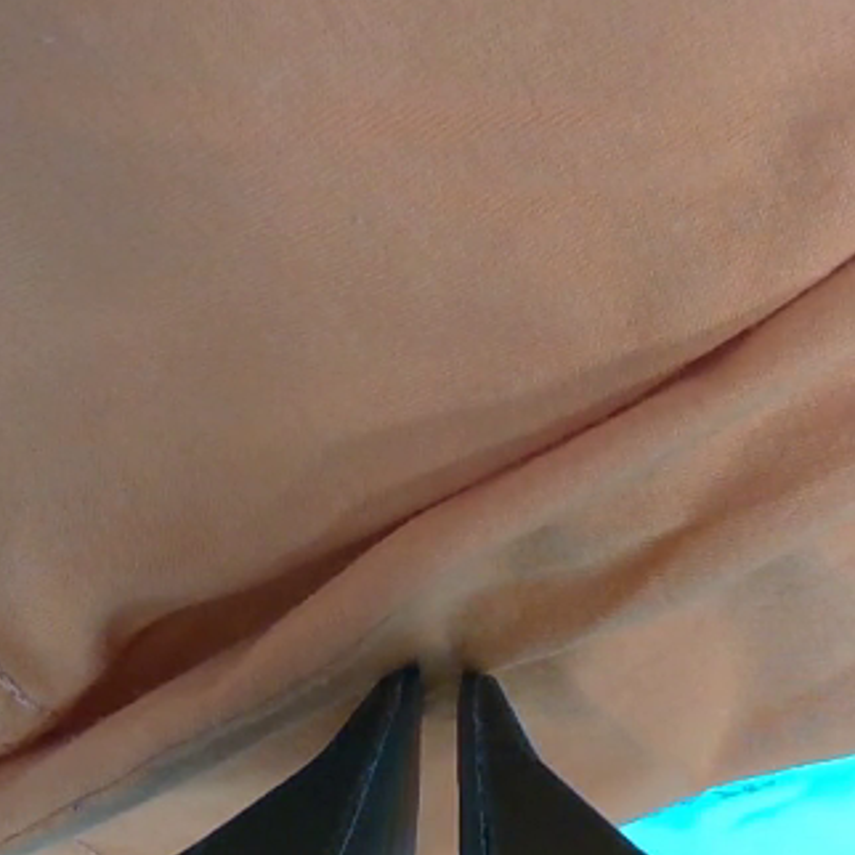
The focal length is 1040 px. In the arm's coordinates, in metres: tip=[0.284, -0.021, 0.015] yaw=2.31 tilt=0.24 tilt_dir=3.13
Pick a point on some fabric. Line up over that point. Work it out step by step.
Fabric: pixel (763, 338)
Spot straight below the gripper: (439, 689)
Error right in the image ~ 0.039 m
Error up in the image ~ 0.052 m
Image right, in the arm's axes = (cos(yaw), sin(yaw)) = (cos(2.31), sin(2.31)) = (-0.674, 0.739)
Image up, in the arm's axes = (-sin(yaw), cos(yaw)) = (-0.739, -0.674)
Move = error right * image right + error up * image up = 0.039 * (-0.674, 0.739) + 0.052 * (-0.739, -0.674) = (-0.065, -0.006) m
Target = tip + move = (0.284, -0.021) + (-0.065, -0.006) = (0.219, -0.027) m
Distance to move = sqrt((-0.065)**2 + (-0.006)**2) = 0.065 m
Lined up before the move (within 0.02 m)? 0.065 >= 0.02, so no
